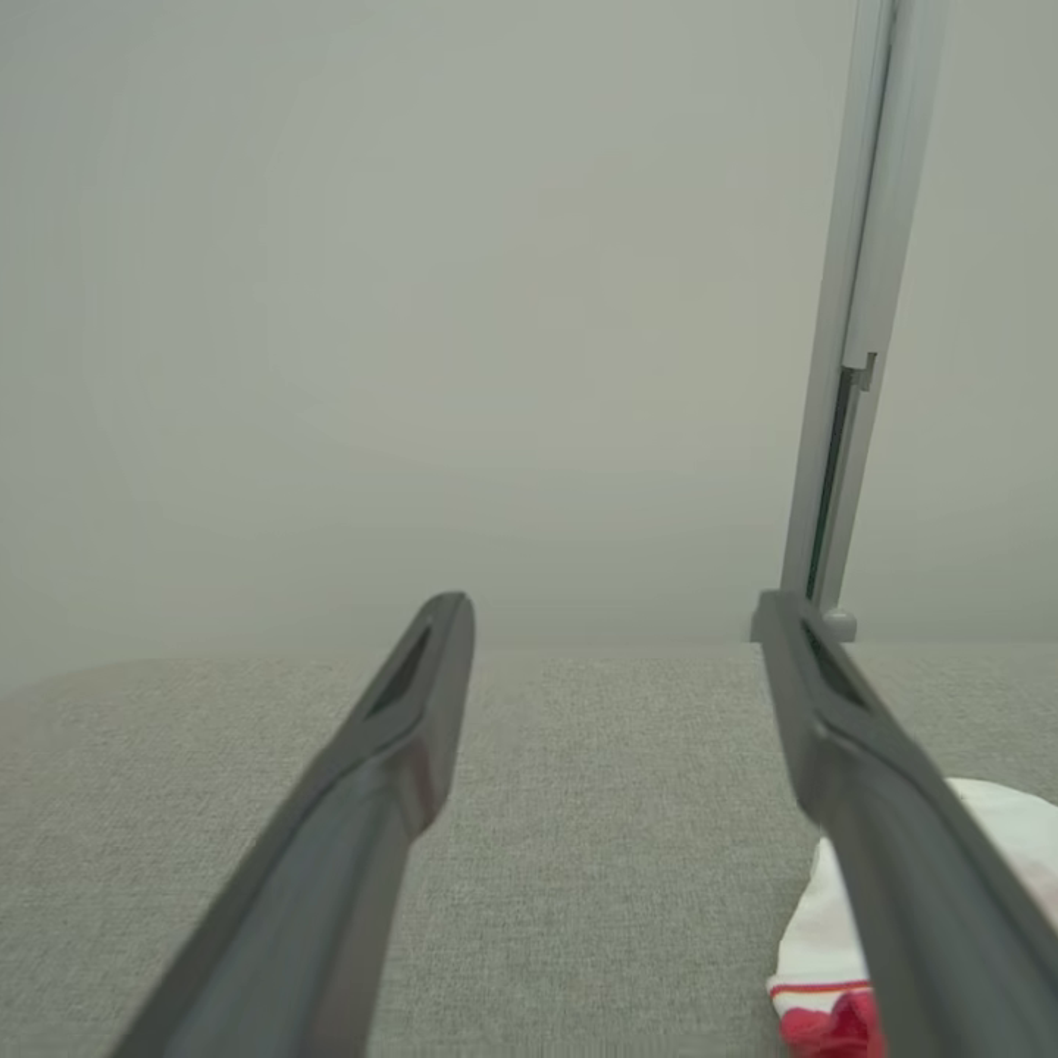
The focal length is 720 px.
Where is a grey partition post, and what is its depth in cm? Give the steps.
Pixel: (876, 193)
Edge pixels: (818, 310), (892, 320)
Apparent span = sqrt((892 - 818)^2 + (320 - 310)^2) = 75 px
Real span: about 6.7 cm
Depth = focal length * real span / apparent span = 720 * 6.7 / 75 = 64.3 cm
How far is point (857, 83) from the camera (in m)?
0.581
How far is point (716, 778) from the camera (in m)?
0.323
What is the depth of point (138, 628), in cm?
75.3
